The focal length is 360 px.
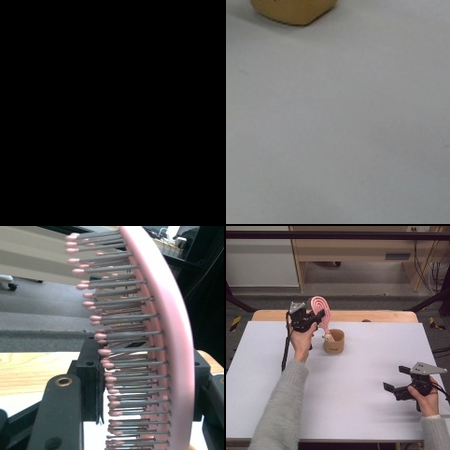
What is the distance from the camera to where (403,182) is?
18.9 cm

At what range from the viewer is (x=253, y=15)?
1.090 ft

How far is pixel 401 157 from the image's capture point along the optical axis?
0.20 meters

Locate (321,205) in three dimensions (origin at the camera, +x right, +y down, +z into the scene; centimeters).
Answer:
(-0.9, 4.7, 17.9)

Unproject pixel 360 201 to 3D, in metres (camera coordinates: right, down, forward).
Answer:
(0.011, 0.045, 0.180)

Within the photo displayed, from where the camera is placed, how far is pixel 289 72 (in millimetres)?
262

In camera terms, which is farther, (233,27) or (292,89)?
(233,27)

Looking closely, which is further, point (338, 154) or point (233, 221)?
point (338, 154)

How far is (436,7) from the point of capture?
32.3 centimetres

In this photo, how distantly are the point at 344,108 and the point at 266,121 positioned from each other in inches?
2.00

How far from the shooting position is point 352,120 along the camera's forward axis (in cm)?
22.3

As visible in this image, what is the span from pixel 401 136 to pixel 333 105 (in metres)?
0.05

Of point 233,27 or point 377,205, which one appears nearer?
point 377,205

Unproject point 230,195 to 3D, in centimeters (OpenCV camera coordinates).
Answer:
(-5.8, 4.5, 18.3)

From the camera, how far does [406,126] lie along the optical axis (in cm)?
21.8

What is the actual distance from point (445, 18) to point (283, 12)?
5.20 inches

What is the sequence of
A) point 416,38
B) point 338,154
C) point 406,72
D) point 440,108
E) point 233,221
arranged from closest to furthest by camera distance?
point 233,221 < point 338,154 < point 440,108 < point 406,72 < point 416,38

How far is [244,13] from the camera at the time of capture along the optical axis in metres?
0.34

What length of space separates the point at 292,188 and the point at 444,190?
76 millimetres

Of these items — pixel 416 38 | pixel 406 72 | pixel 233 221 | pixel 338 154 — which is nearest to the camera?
pixel 233 221

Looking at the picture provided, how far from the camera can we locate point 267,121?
22.5cm

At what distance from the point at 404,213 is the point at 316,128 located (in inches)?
2.89

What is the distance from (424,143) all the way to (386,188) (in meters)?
0.04
